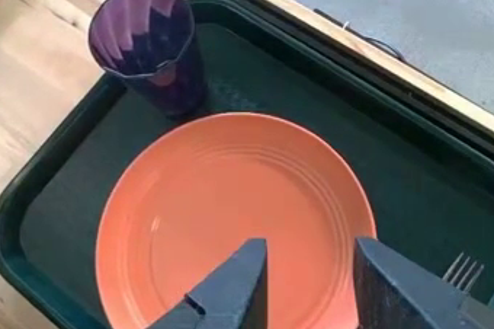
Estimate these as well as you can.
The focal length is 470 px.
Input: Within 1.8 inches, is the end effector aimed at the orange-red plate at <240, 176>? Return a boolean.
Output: false
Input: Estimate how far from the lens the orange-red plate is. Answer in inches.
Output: 18.1 inches
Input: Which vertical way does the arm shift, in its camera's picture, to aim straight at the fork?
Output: down
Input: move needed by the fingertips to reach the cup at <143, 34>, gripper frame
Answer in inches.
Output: 5.1 inches to the left, 1.0 inches up, 14.1 inches forward
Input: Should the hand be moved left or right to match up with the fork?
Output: right
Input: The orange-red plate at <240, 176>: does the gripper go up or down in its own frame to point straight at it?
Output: down
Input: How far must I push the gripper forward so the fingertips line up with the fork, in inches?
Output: 10.7 inches
